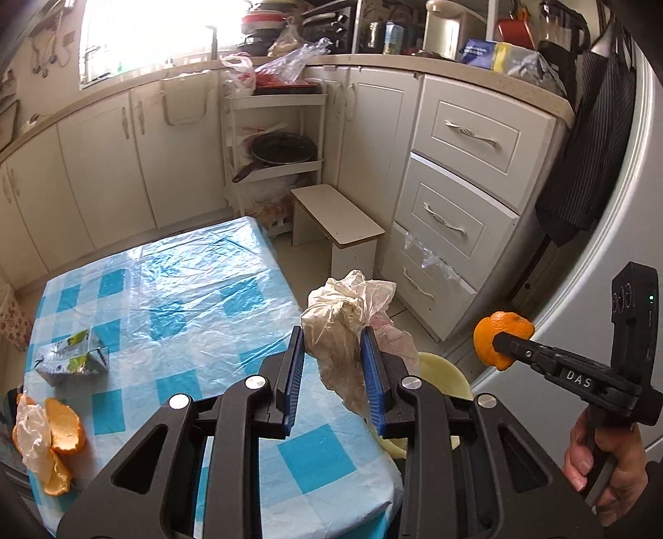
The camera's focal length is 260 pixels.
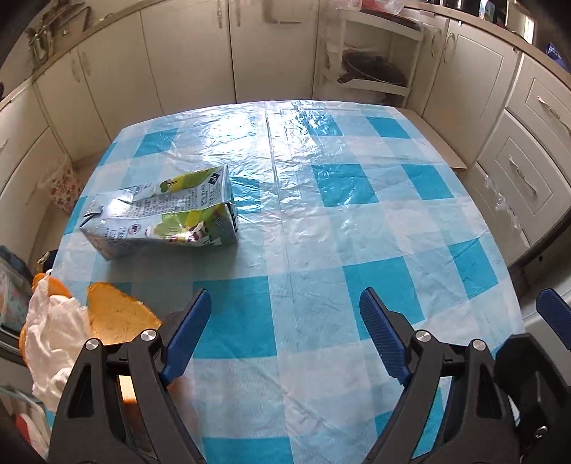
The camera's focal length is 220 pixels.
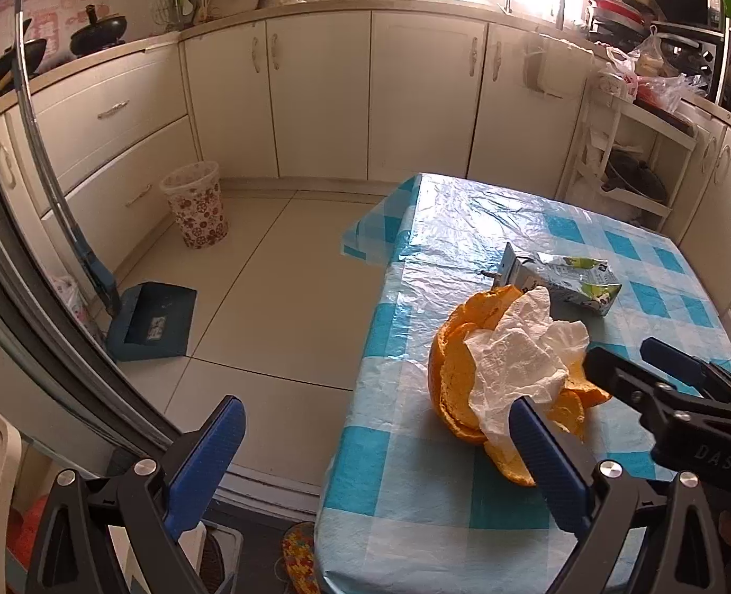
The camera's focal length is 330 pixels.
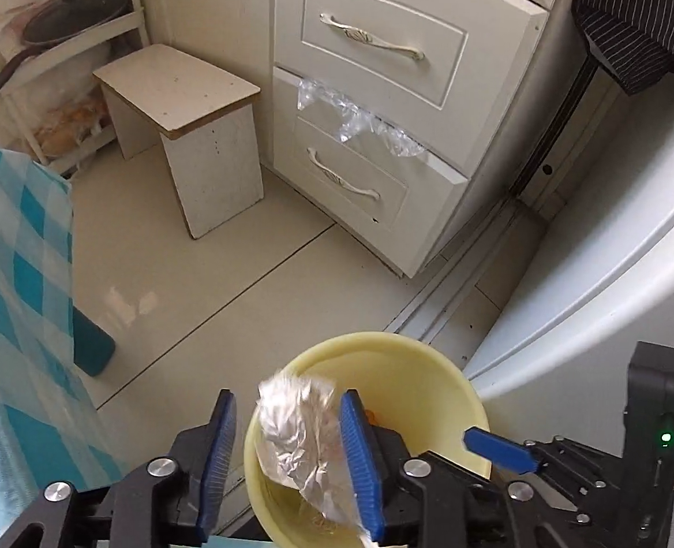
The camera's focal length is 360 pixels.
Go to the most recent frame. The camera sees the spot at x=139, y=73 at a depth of 0.517 metres.
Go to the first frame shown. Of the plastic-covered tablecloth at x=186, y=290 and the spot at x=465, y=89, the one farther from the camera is the spot at x=465, y=89.
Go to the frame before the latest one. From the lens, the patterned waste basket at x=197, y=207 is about 0.945 metres away.
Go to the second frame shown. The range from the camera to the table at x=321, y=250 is 0.166 metres.
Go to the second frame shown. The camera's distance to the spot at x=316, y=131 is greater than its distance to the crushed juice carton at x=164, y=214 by 0.117 metres.
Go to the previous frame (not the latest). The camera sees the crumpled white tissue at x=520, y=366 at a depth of 0.172 metres.
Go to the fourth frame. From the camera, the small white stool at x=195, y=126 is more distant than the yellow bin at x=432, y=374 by 0.137 metres.
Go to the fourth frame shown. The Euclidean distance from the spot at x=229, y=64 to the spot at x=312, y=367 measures 0.539 metres.
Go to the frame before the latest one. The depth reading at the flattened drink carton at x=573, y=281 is 0.257 metres.
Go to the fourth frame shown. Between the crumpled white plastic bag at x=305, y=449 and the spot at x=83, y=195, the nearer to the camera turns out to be the crumpled white plastic bag at x=305, y=449.
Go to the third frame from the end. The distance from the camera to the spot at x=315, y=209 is 0.187 metres.
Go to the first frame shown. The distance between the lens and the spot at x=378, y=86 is 0.600 metres.
